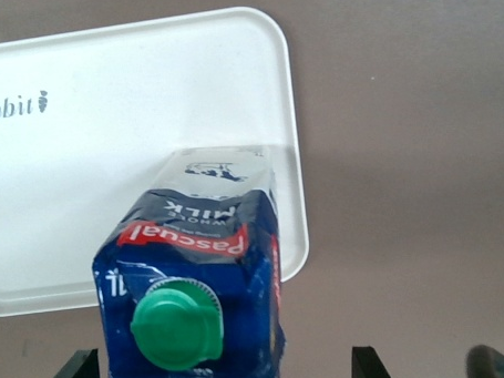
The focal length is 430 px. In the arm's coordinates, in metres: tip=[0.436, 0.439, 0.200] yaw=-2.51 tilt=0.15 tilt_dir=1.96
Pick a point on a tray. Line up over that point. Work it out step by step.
Tray: at (31, 198)
Where the gripper would land: (226, 355)
Error right in the picture: about -0.179 m
Error up in the picture: about 0.009 m
Picture right, in the arm's axes = (cos(yaw), sin(yaw)) = (cos(-2.51), sin(-2.51)) = (-0.807, -0.590)
Picture up, in the arm's axes = (-sin(yaw), cos(yaw)) = (0.590, -0.807)
Move = error right * picture right + error up * picture up = -0.179 * (-0.807, -0.590) + 0.009 * (0.590, -0.807) = (0.150, 0.098) m
New position = tip + move = (0.436, 0.439) + (0.150, 0.098) = (0.586, 0.537) m
Length of the move = sqrt(0.150^2 + 0.098^2) = 0.179 m
Lined up before moving (within 0.02 m)? 0.179 >= 0.02, so no
